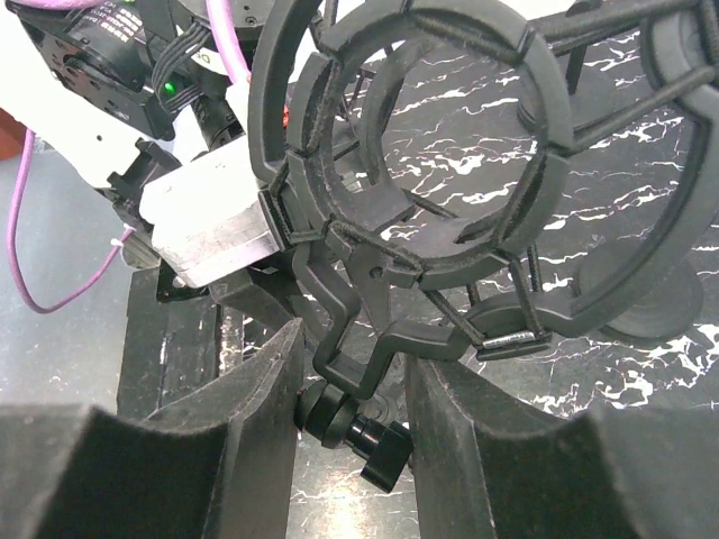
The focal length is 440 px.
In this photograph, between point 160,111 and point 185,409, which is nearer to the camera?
point 185,409

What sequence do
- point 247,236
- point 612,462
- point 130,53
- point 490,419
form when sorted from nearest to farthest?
point 612,462, point 490,419, point 247,236, point 130,53

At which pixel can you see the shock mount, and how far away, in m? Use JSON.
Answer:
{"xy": [449, 146], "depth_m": 0.561}

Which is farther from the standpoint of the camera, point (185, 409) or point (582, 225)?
point (582, 225)

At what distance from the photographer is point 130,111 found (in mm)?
247

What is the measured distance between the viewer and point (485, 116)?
1.871ft

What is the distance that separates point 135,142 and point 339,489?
39.8cm

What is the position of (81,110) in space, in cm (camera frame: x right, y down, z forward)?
(-26.0, -15.2, 40.6)

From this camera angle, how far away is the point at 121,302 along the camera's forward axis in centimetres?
56.4

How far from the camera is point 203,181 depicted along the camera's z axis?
0.494ft

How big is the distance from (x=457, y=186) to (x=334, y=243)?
44.7cm

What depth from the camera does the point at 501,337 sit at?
0.102m

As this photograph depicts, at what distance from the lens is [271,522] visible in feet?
0.289

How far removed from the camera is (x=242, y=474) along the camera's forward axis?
6.6cm

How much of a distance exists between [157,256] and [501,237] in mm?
578

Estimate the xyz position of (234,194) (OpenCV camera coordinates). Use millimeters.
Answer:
(-40, -25, 141)

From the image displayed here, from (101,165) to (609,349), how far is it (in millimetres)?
519

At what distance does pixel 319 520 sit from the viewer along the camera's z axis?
15.73 inches
